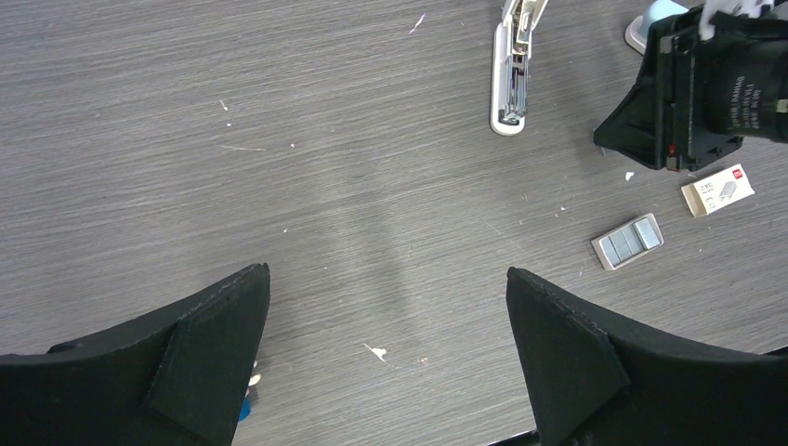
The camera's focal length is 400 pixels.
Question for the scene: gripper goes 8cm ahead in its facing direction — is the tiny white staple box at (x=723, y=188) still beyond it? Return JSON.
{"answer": true}
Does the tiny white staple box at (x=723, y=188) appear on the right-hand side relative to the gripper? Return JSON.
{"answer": true}
